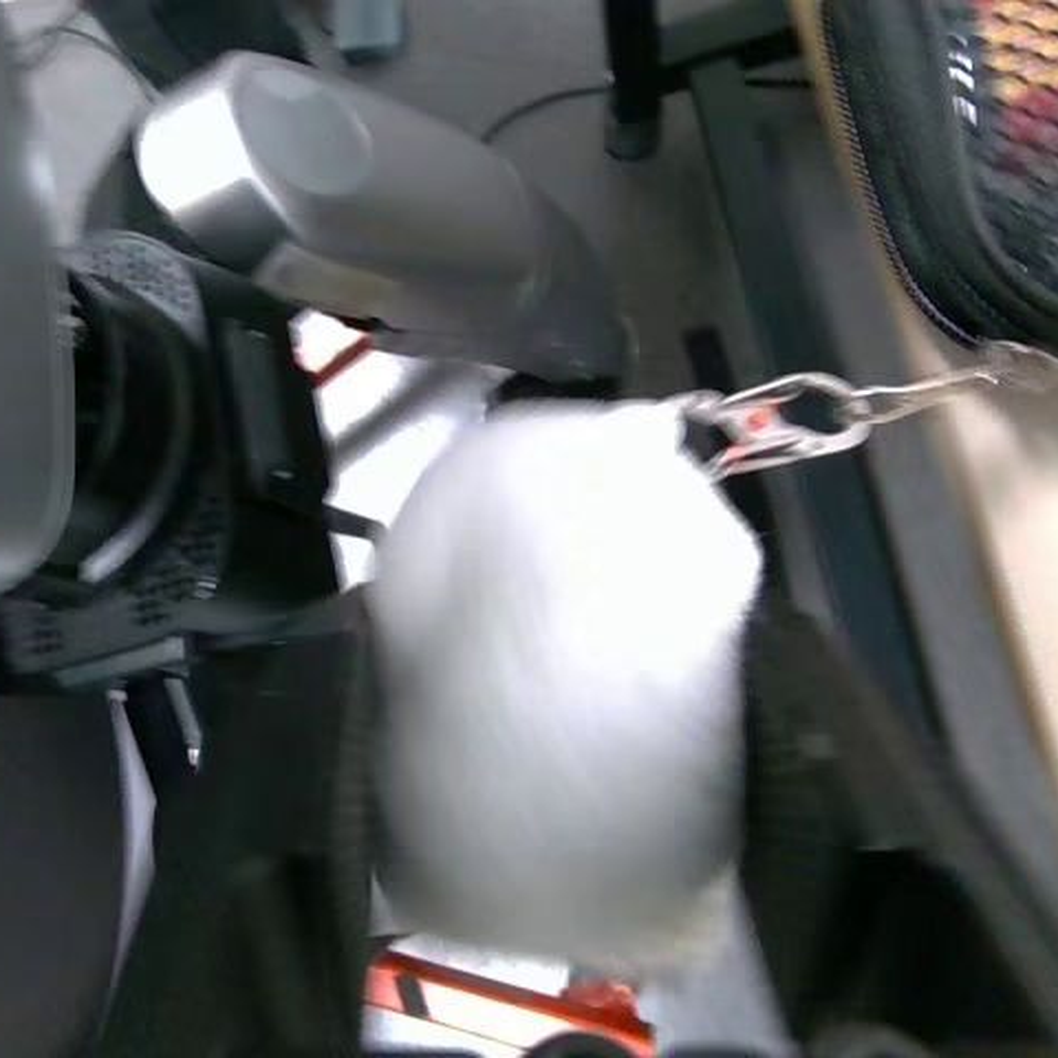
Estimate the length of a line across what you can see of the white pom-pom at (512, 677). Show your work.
Actual size ≈ 3.3 cm
Opposite edges: (382, 666), (738, 696)
Apparent size = √((738 - 382)² + (696 - 666)²) = 357 px
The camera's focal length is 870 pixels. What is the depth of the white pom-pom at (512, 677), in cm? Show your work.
Depth = focal length × actual size / apparent size = 870 × 3.3 / 357 = 8.0 cm
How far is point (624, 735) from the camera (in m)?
0.07
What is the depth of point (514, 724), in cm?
7.7
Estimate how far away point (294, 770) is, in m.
0.07
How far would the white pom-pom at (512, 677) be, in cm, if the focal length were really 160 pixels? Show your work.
Depth = focal length × actual size / apparent size = 160 × 3.3 / 357 = 1.5 cm
